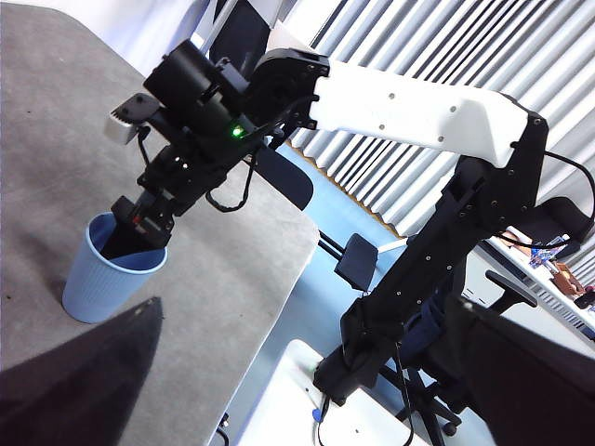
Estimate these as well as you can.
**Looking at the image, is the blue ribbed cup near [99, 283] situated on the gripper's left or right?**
Left

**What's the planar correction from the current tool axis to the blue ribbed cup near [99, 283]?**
Left by 20.2 cm and down by 13.0 cm

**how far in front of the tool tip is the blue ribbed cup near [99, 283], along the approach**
25.6 cm

